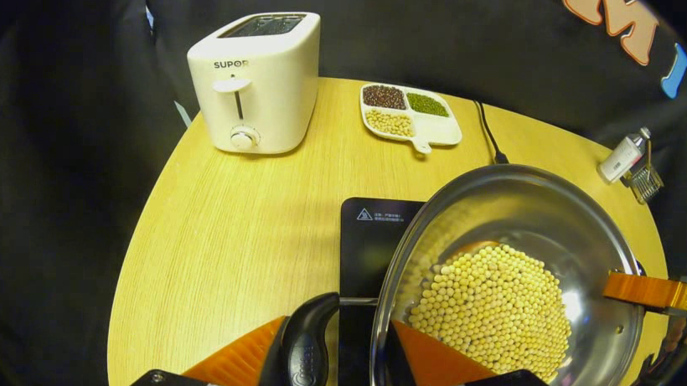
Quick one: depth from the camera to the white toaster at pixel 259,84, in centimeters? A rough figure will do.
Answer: Its depth is about 24 centimeters.
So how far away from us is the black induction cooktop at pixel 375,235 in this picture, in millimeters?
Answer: Its depth is about 227 millimeters.
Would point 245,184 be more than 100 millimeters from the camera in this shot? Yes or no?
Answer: yes
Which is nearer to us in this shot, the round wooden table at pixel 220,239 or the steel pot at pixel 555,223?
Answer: The steel pot, it seems.
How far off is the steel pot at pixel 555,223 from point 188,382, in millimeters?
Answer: 285 millimeters or so.
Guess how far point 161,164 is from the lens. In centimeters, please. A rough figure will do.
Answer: Roughly 54 centimeters from the viewpoint.
